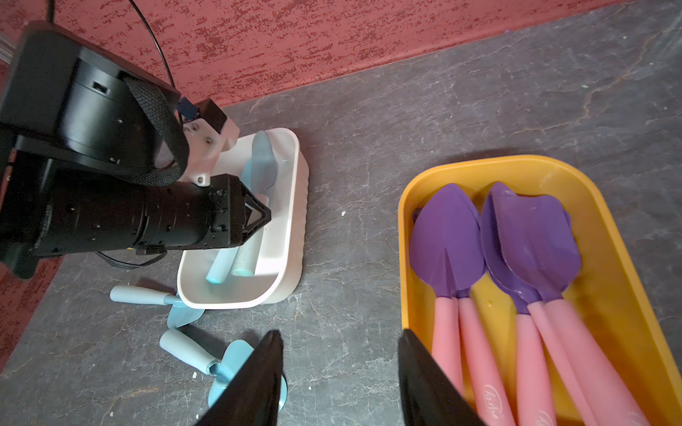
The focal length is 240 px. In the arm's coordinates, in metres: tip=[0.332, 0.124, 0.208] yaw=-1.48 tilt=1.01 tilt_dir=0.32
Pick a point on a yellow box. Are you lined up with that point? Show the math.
Yellow box: at (607, 296)
Where the gripper would land if it went straight down: (400, 348)
Error right in the image ~ 0.172 m
Error up in the image ~ 0.035 m
Image right, in the arm's axes = (cos(yaw), sin(yaw)) = (cos(-1.48), sin(-1.48)) = (0.091, -0.996)
Image up, in the arm's axes = (-sin(yaw), cos(yaw)) = (0.996, 0.091)
Move = error right * image right + error up * image up = 0.172 * (0.091, -0.996) + 0.035 * (0.996, 0.091) = (0.051, -0.168) m
New position = tip + move = (0.332, 0.124) + (0.051, -0.168) = (0.383, -0.044) m
Distance to move = sqrt(0.051**2 + (-0.168)**2) = 0.176 m
Lined up (within 0.02 m)? 0.176 >= 0.02, so no
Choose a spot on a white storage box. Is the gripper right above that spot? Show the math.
White storage box: at (242, 291)
Where the gripper would land if it went straight down: (400, 348)
Error right in the image ~ -0.215 m
Error up in the image ~ 0.067 m
Image right, in the arm's axes = (cos(yaw), sin(yaw)) = (cos(-1.48), sin(-1.48)) = (0.091, -0.996)
Image up, in the arm's axes = (-sin(yaw), cos(yaw)) = (0.996, 0.091)
Move = error right * image right + error up * image up = -0.215 * (0.091, -0.996) + 0.067 * (0.996, 0.091) = (0.047, 0.220) m
New position = tip + move = (0.332, 0.124) + (0.047, 0.220) = (0.379, 0.344) m
Distance to move = sqrt(0.047**2 + 0.220**2) = 0.225 m
Lined up (within 0.02 m)? 0.225 >= 0.02, so no
